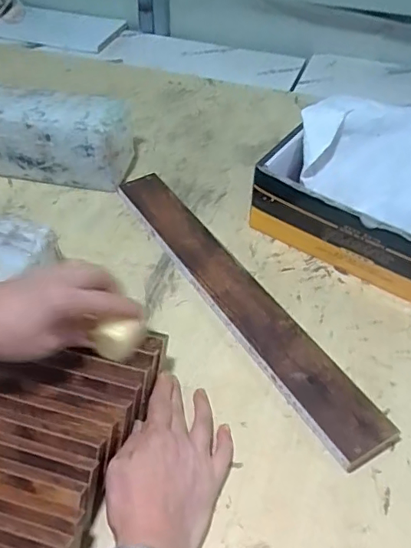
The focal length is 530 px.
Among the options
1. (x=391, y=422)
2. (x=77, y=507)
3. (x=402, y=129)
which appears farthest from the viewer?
(x=402, y=129)

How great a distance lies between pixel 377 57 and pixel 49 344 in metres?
0.97

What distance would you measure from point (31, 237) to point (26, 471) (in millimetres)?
273

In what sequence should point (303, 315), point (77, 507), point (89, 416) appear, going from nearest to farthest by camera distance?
1. point (77, 507)
2. point (89, 416)
3. point (303, 315)

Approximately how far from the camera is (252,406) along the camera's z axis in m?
0.51

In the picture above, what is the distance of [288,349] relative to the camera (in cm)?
54.3

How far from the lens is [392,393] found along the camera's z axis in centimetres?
53.2

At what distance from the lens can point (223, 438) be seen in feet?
1.59

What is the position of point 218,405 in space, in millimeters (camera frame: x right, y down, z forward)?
(13, 128, 514)

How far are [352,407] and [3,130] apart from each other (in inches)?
22.10

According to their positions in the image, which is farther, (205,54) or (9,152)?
(205,54)

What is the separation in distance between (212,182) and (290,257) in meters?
0.18

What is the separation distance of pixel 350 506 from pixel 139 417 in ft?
0.64

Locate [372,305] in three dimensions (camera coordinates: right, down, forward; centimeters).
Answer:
(18.8, 3.6, 60.7)

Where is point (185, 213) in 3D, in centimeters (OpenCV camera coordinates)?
(-2.7, -7.9, 68.9)

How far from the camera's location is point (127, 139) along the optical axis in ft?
2.42

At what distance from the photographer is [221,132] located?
851 millimetres

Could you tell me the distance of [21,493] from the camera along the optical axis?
39.5 cm

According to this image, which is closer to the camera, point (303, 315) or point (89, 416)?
point (89, 416)

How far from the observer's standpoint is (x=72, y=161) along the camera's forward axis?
0.71m

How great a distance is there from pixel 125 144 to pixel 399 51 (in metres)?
0.66

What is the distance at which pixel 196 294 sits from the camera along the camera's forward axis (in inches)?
23.87

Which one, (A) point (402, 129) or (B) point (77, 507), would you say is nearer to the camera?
(B) point (77, 507)
